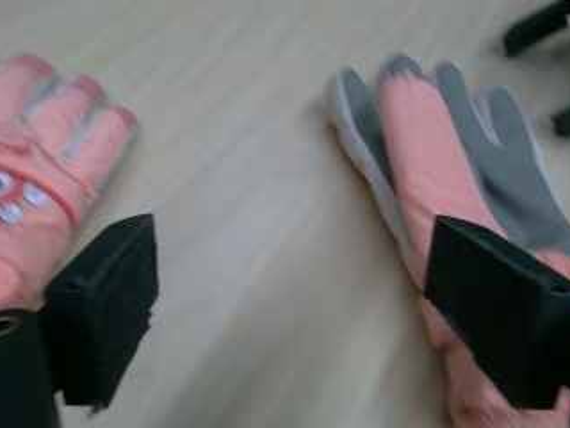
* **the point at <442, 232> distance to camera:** 9.3 cm
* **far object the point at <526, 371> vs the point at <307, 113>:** the point at <307, 113>
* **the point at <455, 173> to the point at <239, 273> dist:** 11.1 cm
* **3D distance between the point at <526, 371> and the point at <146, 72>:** 26.6 cm
